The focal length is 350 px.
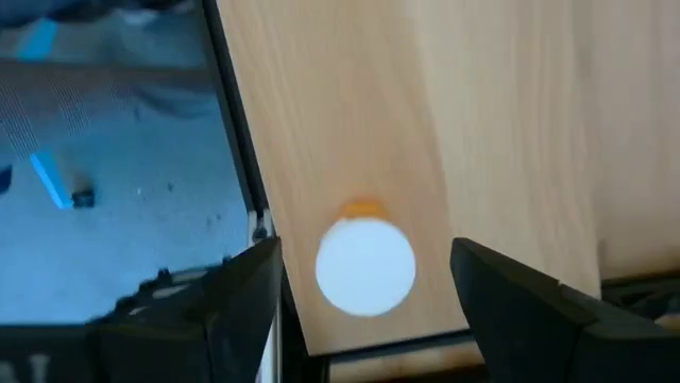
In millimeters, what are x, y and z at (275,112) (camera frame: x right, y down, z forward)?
(-40, -49, 213)

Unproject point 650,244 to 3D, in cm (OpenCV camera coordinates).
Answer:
(23.7, 4.0, 26.1)

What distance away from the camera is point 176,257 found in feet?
3.072

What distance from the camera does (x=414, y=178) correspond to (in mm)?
217

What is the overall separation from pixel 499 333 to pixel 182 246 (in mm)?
971

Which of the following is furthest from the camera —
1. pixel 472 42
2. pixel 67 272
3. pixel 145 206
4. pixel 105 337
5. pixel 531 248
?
pixel 67 272

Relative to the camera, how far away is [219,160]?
843mm

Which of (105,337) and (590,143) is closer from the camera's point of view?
(105,337)

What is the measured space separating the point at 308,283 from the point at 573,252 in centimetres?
17.3

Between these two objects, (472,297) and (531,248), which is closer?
(472,297)

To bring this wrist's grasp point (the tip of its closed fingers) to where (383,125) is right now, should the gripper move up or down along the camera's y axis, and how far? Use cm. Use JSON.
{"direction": "up", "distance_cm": 5.9}

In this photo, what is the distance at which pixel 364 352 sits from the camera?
24.4 centimetres

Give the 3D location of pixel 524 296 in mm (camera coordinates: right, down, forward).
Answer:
(39, 22, 72)

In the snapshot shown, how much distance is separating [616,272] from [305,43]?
0.944 ft

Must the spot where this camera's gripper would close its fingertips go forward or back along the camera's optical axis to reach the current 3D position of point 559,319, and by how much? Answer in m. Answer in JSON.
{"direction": "back", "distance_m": 0.047}

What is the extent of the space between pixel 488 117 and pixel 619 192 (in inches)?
5.39

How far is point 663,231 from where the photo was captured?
25.9 centimetres

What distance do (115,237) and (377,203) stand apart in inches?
38.14

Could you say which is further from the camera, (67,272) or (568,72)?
(67,272)

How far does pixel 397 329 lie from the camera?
0.237 meters

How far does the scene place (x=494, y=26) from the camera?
197 millimetres

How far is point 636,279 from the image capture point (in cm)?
26.7

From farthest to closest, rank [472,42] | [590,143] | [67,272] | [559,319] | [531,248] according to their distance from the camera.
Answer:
[67,272]
[590,143]
[531,248]
[472,42]
[559,319]

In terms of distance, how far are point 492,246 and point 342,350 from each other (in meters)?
0.125

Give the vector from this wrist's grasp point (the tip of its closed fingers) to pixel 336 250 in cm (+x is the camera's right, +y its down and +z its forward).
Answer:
(-1.3, 0.8, 4.8)

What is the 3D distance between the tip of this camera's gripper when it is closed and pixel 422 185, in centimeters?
11.8

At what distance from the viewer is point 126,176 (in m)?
0.882
